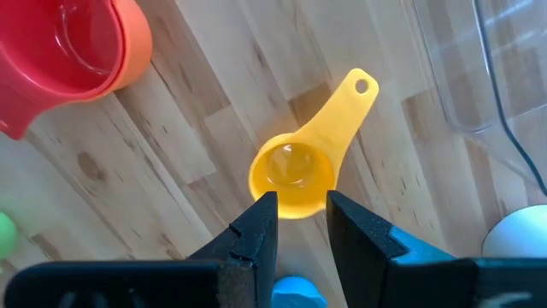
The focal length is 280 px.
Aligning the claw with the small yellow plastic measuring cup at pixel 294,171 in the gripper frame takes 4 mm to the right and 52 mm down.
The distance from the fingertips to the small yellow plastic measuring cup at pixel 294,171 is 156 mm.
